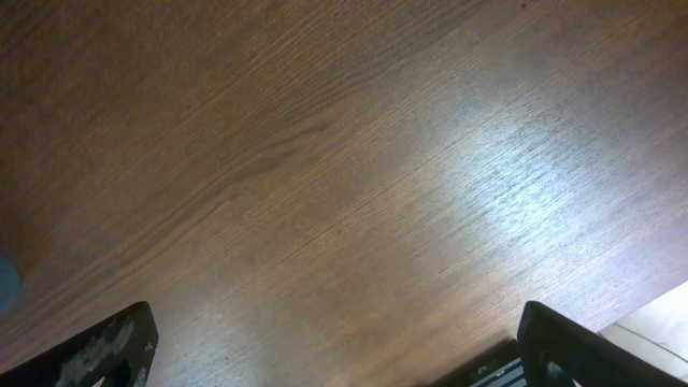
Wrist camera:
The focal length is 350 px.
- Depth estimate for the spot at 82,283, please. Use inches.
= 12.0
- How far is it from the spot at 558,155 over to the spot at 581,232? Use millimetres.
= 91
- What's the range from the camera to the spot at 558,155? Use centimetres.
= 30.6
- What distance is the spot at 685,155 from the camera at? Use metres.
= 0.319
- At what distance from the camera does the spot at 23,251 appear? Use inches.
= 11.4
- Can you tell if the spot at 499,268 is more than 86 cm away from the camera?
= Nope.
